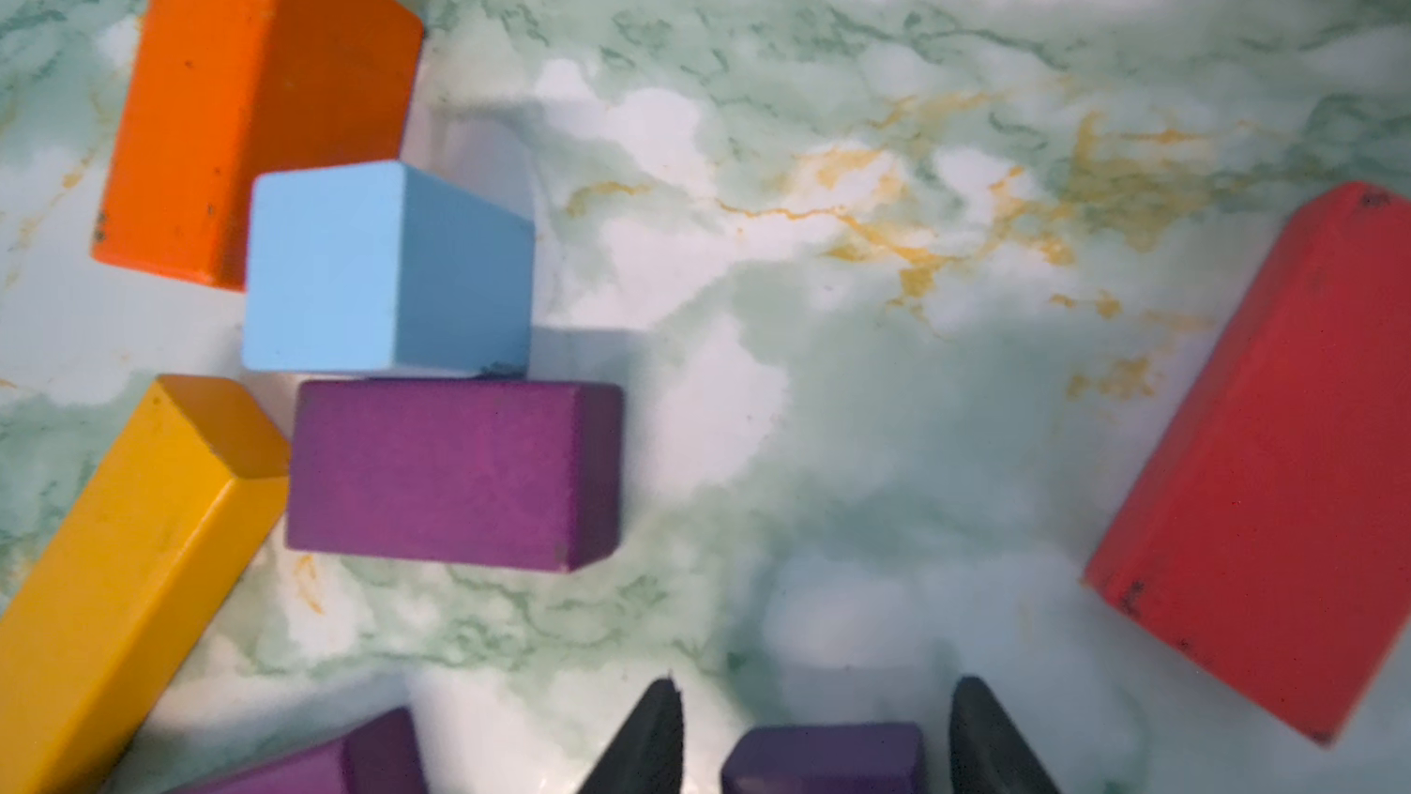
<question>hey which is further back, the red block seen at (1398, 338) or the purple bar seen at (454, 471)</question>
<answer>The purple bar</answer>
